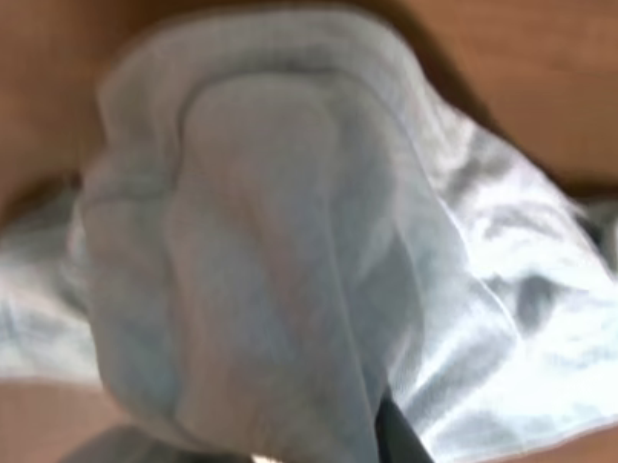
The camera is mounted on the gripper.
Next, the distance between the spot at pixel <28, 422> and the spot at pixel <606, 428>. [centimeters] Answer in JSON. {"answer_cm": 37.9}
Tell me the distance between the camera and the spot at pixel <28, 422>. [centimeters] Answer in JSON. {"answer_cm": 25.7}
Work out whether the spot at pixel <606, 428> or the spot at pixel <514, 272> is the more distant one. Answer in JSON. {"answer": "spot at pixel <606, 428>"}
